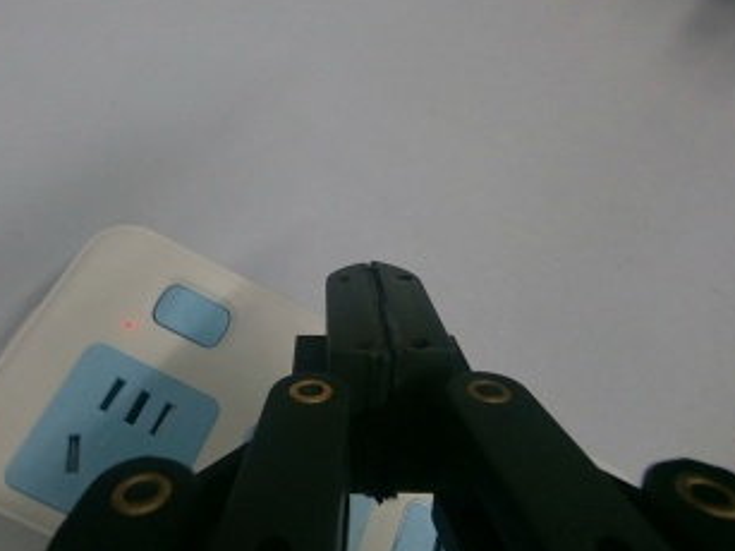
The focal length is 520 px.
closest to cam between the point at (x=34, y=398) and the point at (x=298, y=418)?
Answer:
the point at (x=298, y=418)
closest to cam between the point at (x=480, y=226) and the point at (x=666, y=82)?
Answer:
the point at (x=480, y=226)
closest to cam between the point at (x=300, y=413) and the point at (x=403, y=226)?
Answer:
the point at (x=300, y=413)
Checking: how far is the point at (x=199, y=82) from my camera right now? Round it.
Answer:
0.19 meters
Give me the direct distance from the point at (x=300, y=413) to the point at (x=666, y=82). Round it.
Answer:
0.29 meters
